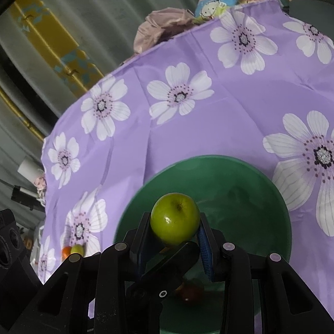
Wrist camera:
[request] Compare the depth of the green bowl located at (x=265, y=214) and the glossy green apple located at (x=174, y=218); which is closer to the camera?
[reply] the glossy green apple
[request] Checking: how far is the spot at pixel (x=243, y=128) from my camera right now?
[reply] 0.293 m
[request] The spot at pixel (x=62, y=139) is it farther from camera than the spot at pixel (x=310, y=177)?
[reply] yes
[request] I want the one farther from the camera, the spot at pixel (x=167, y=110) or the spot at pixel (x=69, y=61).
[reply] the spot at pixel (x=69, y=61)
[request] whats closer to the camera the spot at pixel (x=141, y=280) or the spot at pixel (x=98, y=245)
[reply] the spot at pixel (x=141, y=280)
